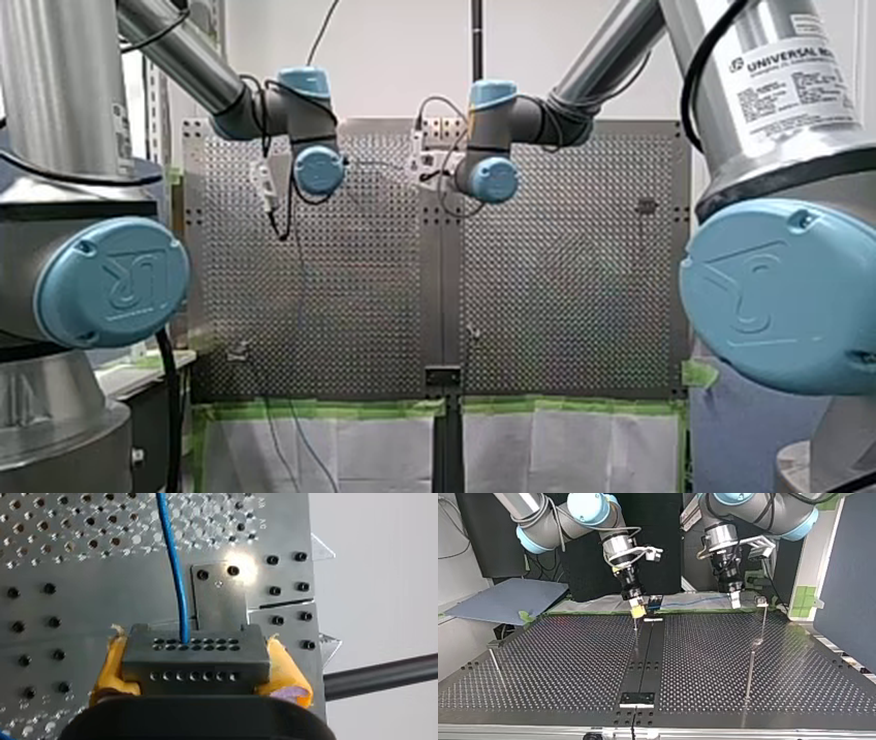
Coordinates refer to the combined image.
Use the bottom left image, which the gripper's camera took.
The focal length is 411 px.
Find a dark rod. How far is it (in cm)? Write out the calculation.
Pixel: (405, 670)
Edges: (399, 661), (404, 685)
Size in the image = sqrt((404 - 399)**2 + (685 - 661)**2) = 25 px
Actual size ~ 2.8 cm
Depth = focal length * actual size / size in the image = 411 * 2.8 / 25 = 46.0 cm
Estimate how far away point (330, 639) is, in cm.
45.3
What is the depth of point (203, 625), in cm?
39.3
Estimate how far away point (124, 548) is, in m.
0.377
